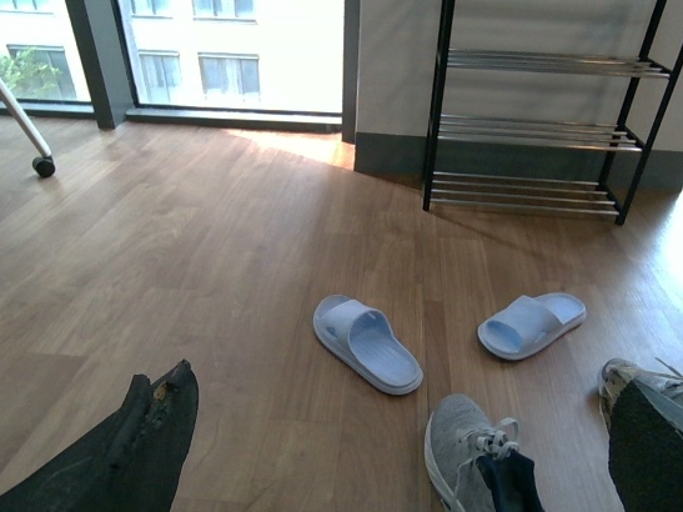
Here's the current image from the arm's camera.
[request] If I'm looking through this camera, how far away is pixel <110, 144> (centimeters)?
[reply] I'd say 165 centimeters.
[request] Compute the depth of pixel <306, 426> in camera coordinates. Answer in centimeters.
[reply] That's 70 centimeters.
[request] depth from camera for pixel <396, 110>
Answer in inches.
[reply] Around 52 inches.
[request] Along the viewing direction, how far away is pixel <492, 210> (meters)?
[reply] I'd estimate 1.26 meters.
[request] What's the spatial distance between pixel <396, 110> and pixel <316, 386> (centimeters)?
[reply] Approximately 82 centimeters.
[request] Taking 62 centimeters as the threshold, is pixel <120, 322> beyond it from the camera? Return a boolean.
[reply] true
